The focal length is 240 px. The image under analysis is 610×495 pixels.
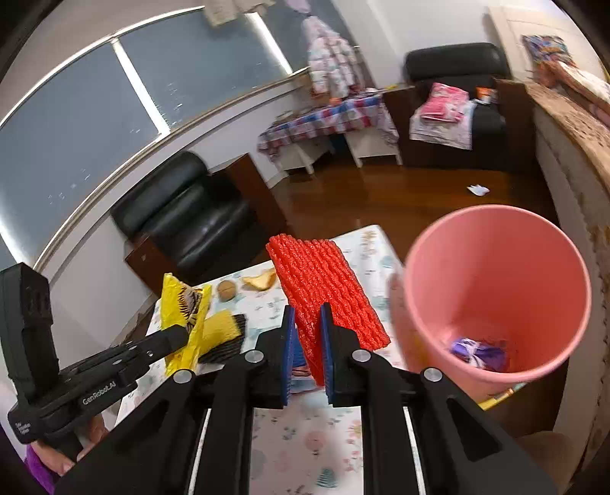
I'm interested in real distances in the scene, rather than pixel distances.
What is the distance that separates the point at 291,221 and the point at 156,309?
1.178 m

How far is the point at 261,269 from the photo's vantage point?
395 mm

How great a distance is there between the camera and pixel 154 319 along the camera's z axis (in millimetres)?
446

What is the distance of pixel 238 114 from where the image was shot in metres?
1.813

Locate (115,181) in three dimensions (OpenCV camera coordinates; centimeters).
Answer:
(-136.6, -50.3, 121.2)

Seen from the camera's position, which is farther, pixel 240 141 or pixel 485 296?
pixel 240 141

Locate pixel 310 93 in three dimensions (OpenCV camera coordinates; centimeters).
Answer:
(3.9, -133.7, 167.4)

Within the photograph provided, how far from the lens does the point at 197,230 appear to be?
123.0cm

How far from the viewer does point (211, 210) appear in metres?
1.364

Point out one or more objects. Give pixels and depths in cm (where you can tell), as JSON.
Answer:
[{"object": "pink bin", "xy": [495, 289], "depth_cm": 27.4}, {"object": "counter", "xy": [305, 449], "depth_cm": 16.4}, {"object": "red foam net", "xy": [324, 281]}]

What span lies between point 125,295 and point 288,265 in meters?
1.939

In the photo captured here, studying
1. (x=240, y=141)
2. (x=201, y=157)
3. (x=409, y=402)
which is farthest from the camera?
(x=240, y=141)

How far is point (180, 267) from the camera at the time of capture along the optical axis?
1.048m

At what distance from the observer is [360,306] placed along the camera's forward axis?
0.446 ft

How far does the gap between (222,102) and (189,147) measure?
54.4 centimetres

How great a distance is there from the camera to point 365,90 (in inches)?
57.90

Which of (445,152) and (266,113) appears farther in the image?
(266,113)

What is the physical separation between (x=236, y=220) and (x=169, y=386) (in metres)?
1.235
